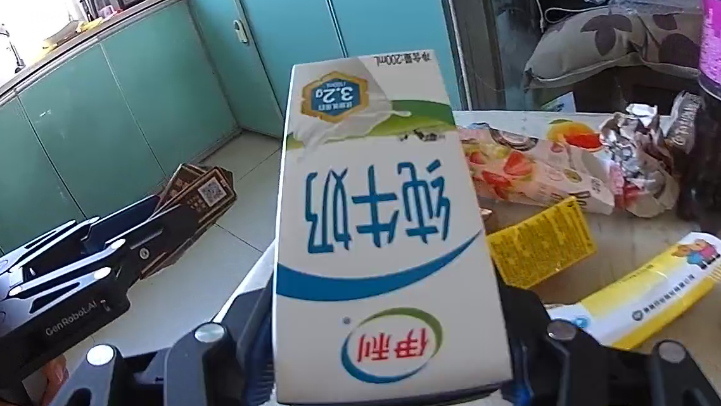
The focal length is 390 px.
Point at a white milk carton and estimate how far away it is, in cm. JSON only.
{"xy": [387, 307], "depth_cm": 8.1}
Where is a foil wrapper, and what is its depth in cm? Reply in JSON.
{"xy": [644, 184], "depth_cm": 23.8}
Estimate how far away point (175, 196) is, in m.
0.199
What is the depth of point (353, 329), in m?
0.078
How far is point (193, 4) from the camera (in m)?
1.384
